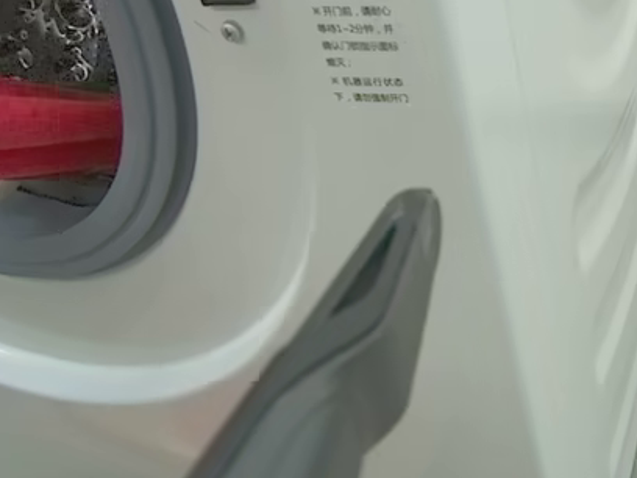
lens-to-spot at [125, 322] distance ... 48cm
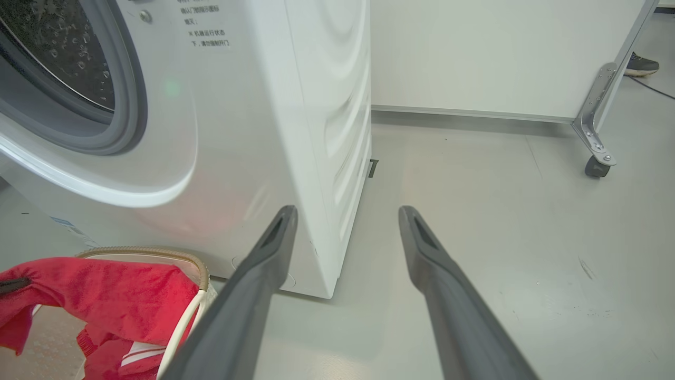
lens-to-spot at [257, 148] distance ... 24cm
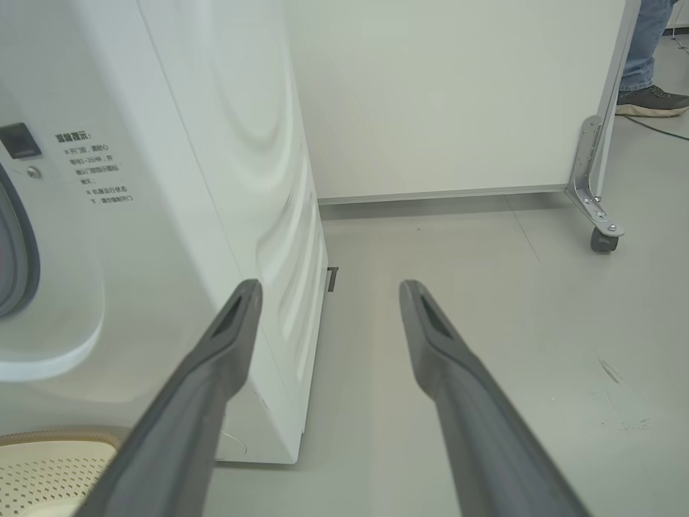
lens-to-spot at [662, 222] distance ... 84cm
